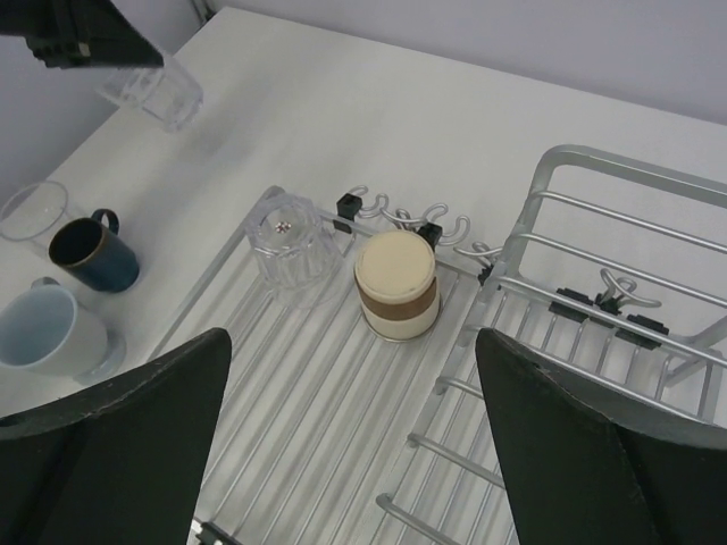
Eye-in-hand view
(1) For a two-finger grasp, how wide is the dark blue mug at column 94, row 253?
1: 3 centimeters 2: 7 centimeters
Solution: 2
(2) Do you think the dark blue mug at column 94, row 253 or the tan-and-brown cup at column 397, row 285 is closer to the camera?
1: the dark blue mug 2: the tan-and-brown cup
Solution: 2
